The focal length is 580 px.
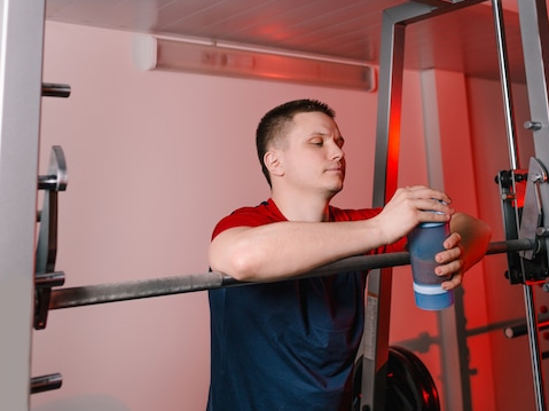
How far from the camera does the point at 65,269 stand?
1.87 m

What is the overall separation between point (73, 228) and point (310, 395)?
97 cm

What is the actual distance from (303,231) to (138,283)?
30cm

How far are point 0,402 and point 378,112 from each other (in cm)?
130

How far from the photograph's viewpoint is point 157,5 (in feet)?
5.89

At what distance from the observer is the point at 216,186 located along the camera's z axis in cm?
218

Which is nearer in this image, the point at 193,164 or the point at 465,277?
the point at 193,164

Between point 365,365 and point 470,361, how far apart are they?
1286 mm

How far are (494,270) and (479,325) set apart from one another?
37cm

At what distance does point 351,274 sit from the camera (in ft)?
4.81

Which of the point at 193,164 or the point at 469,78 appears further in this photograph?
the point at 469,78

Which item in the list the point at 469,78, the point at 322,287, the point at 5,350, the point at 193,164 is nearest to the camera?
the point at 5,350

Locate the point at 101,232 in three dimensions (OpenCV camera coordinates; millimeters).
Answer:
(-569, 91, 1927)

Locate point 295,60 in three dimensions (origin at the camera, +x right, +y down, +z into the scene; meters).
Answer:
(0.09, -0.60, 2.38)

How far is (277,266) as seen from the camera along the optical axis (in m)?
1.01

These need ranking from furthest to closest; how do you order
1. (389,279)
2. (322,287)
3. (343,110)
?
(343,110)
(389,279)
(322,287)

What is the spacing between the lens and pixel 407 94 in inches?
112

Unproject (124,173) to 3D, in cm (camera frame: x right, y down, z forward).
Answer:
(-51, -11, 198)

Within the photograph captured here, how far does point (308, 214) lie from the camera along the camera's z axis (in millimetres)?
1471

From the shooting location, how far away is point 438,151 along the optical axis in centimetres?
281

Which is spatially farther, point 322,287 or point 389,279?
point 389,279

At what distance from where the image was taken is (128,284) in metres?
0.87

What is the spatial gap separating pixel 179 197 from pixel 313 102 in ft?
2.37
